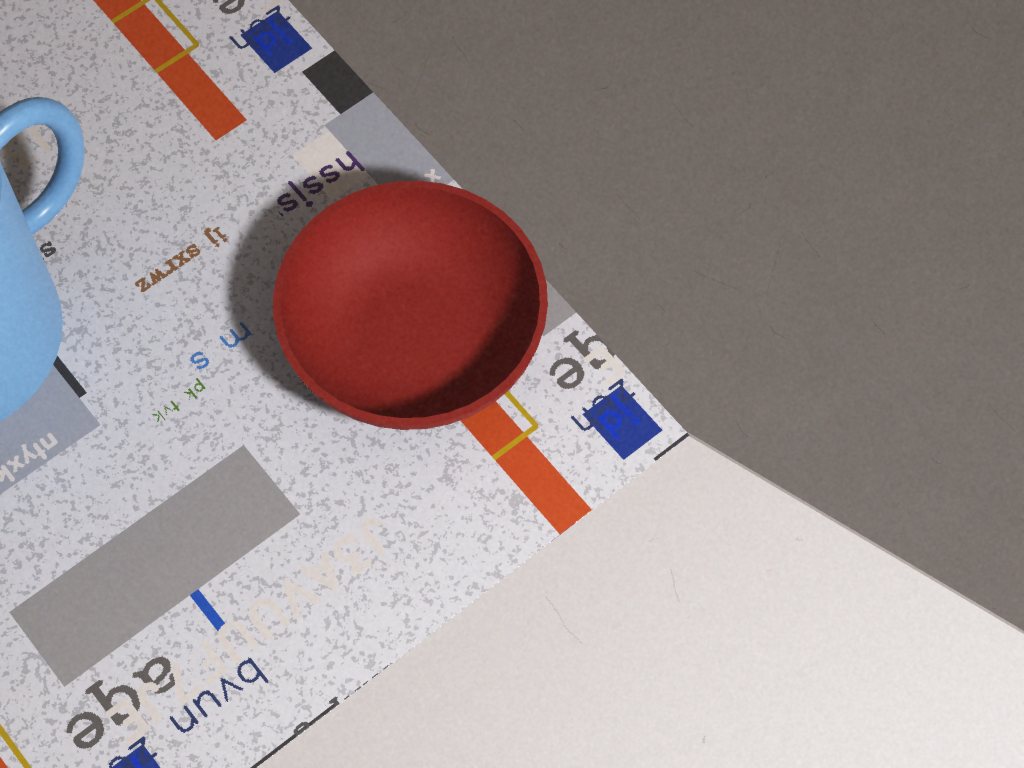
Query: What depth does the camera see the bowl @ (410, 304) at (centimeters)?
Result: 76.9
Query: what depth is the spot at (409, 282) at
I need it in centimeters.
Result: 77.3
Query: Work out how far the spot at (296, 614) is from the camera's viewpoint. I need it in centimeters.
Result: 72.1
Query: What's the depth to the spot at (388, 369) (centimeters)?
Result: 75.8
